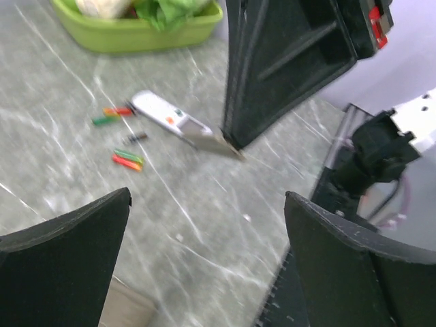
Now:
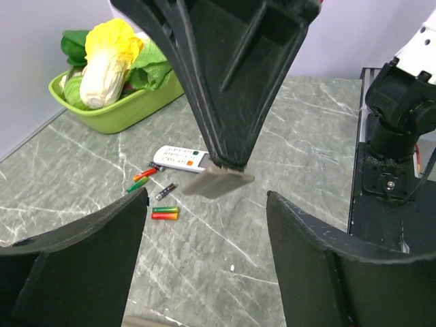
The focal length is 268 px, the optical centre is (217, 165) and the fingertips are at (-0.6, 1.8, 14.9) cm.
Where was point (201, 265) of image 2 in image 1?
[148, 224]
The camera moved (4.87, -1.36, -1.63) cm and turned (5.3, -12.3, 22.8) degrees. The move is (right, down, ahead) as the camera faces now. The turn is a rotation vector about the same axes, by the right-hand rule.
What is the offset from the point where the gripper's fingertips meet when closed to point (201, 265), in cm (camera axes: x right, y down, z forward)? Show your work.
Same point in image 1: (148, 224)
Lens distortion: small
Corrected for the turn = (148, 224) rotated by (-5.3, 12.3, -22.8) degrees = (238, 260)
Disparity in x = 238 - 201 = 37 px
Pixels from centre = 238 - 217 = 21 px
Depth = (focal length × move right - pixels from centre × move ahead) / disparity = (268 × 4.87 - 21 × (-1.63)) / 37 = (1305.16 - (-34.23)) / 37 = 1339.39 / 37 = 36.2 cm
Right of the camera = (x - centre x) × depth / focal length = (201 - 217) × 36.2 / 268 = -2.2 cm
Down from the camera = (y - centre y) × depth / focal length = (265 - 165) × 36.2 / 268 = 13.5 cm
Offset = (right, down, depth) - fingertips = (-2.2, 13.5, 36.2) - (-0.6, 1.8, 14.9) = (-1.6, 11.7, 21.3) cm
If I closed now, would that point be between the fingertips? no
